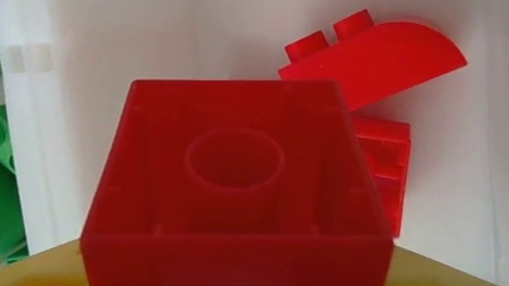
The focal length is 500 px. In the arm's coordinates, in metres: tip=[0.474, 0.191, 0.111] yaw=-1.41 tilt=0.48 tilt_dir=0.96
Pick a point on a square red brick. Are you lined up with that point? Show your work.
Square red brick: at (236, 212)
Where the gripper would land: (233, 250)
Offset right in the picture ≈ 0.008 m
Offset up in the picture ≈ 0.018 m
Picture right, in the arm's axes = (cos(yaw), sin(yaw)) = (cos(-1.41), sin(-1.41)) = (0.160, -0.987)
Picture up, in the arm's axes = (-sin(yaw), cos(yaw)) = (0.987, 0.160)
Move = offset right × picture right + offset up × picture up = 0.008 × (0.160, -0.987) + 0.018 × (0.987, 0.160) = (0.019, -0.005) m
New position = tip + move = (0.474, 0.191) + (0.019, -0.005) = (0.493, 0.186) m
Distance to move = √(0.019² + (-0.005)²) = 0.01965 m
Lined up (within 0.02 m)? 0.01965 < 0.02, so yes
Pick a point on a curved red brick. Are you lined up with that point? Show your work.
Curved red brick: at (376, 57)
Where the gripper would land: (233, 250)
Offset right in the picture ≈ 0.020 m
Offset up in the picture ≈ 0.032 m
Picture right, in the arm's axes = (cos(yaw), sin(yaw)) = (cos(-1.41), sin(-1.41)) = (0.160, -0.987)
Picture up, in the arm's axes = (-sin(yaw), cos(yaw)) = (0.987, 0.160)
Move = offset right × picture right + offset up × picture up = 0.020 × (0.160, -0.987) + 0.032 × (0.987, 0.160) = (0.035, -0.015) m
New position = tip + move = (0.474, 0.191) + (0.035, -0.015) = (0.509, 0.176) m
Distance to move = √(0.035² + (-0.015)²) = 0.038 m
Lined up (within 0.02 m)? 0.038 ≥ 0.02, so no
